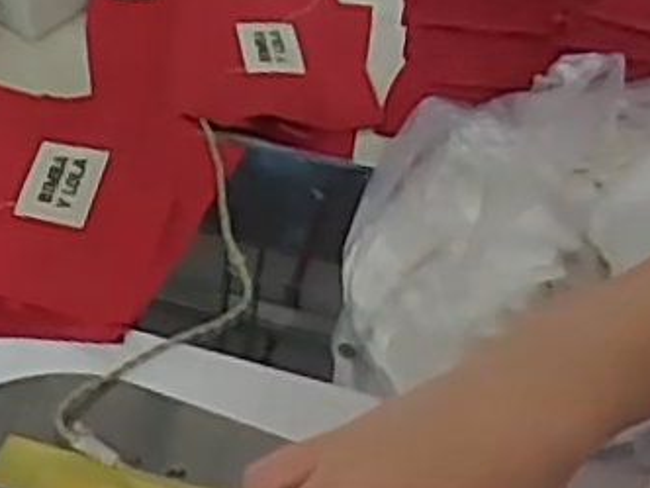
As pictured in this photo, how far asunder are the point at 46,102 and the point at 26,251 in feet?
0.40

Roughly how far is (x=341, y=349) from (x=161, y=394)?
84 millimetres

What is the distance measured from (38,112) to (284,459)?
28.0cm

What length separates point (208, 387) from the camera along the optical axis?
1.639ft

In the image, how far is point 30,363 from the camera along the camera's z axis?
1.626ft

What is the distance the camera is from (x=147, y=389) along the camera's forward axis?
49.5cm

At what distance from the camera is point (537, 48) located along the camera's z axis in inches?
23.62

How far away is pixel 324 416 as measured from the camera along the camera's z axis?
1.613ft

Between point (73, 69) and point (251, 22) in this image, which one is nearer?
point (73, 69)

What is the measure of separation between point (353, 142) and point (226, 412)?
0.21m

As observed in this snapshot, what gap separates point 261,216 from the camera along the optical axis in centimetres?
59.2

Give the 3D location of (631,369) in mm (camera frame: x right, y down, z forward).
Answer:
(107, 44, 428)

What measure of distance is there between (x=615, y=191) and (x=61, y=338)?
25.9 centimetres

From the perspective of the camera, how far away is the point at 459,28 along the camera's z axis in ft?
1.99

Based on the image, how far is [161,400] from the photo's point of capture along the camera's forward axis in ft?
1.61

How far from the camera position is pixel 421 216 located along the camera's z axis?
48.2cm

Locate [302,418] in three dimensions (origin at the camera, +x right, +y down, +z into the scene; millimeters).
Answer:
(-10, 72, 490)

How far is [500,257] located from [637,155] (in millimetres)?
99

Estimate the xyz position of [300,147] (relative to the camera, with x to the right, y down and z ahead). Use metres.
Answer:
(-0.014, -0.052, 0.640)
